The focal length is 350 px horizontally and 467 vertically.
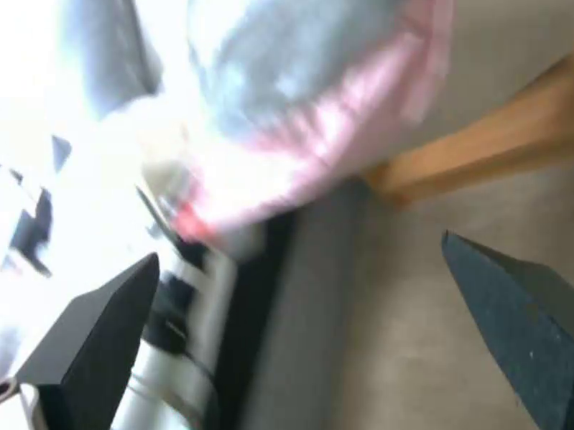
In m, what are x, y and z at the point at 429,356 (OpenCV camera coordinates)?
(0.246, 0.184, 0.611)

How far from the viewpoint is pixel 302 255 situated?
0.743 m

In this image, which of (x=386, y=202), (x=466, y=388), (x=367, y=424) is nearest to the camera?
(x=466, y=388)

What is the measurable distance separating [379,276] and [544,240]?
31.5cm

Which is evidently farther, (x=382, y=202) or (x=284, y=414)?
(x=382, y=202)

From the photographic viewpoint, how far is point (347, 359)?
0.756 metres

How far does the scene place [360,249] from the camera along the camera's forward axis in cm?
83.9

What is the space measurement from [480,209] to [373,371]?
0.300m

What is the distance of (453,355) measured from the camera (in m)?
0.576

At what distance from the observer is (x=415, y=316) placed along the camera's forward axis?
662 mm

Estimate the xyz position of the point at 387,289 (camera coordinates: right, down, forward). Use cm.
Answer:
(21.0, 11.7, 73.8)

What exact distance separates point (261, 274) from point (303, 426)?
254 mm

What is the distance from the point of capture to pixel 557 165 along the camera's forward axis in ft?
1.755

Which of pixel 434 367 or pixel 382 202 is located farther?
pixel 382 202

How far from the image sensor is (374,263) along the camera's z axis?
79.6cm

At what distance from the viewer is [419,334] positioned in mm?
641

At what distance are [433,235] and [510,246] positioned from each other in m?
0.147

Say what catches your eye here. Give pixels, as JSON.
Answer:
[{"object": "bag", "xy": [302, 80]}]
